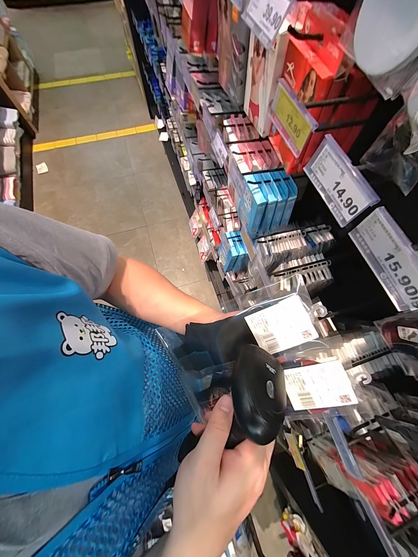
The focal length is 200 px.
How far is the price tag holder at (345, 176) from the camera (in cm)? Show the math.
Edges: (324, 136), (375, 204)
True size ≈ 10.2 cm
Size in the image = √((375 - 324)² + (204 - 136)²) = 85 px
Depth = focal length × true size / size in the image = 200 × 10.2 / 85 = 24.0 cm
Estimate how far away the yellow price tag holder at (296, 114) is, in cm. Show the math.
Edges: (280, 78), (298, 158)
True size ≈ 11.5 cm
Size in the image = √((298 - 280)² + (158 - 78)²) = 82 px
Depth = focal length × true size / size in the image = 200 × 11.5 / 82 = 28.0 cm
